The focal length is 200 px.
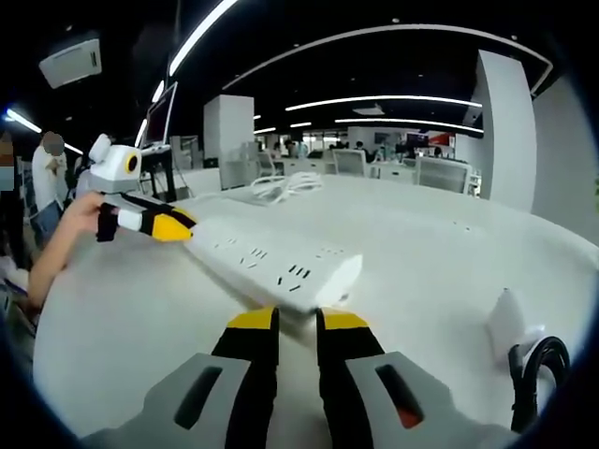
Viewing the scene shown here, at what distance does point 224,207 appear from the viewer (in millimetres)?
453

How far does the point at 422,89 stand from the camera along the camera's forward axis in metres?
2.782

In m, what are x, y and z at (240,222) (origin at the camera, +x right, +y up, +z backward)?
(-0.074, 0.004, -0.247)

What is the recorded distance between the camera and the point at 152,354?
0.287 feet

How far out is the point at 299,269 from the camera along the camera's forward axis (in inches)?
6.16

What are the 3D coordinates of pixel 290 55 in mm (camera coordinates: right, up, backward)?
(-125, 2957, -2536)

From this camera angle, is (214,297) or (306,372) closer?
(306,372)

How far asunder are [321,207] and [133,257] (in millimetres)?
365

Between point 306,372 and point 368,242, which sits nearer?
point 306,372

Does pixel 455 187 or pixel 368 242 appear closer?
pixel 368 242

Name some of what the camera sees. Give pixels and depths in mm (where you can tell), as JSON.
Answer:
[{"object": "person", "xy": [47, 178]}, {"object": "power strip", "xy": [271, 262], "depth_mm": 170}, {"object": "black cable", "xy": [541, 367]}, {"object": "white charger", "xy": [506, 323]}]

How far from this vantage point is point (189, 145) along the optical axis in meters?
4.564

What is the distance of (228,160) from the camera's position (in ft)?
13.660

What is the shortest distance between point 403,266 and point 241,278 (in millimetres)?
169

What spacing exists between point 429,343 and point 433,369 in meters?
0.024

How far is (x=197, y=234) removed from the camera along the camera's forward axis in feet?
0.734

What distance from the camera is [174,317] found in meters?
0.128

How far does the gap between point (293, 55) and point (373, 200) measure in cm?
361.0
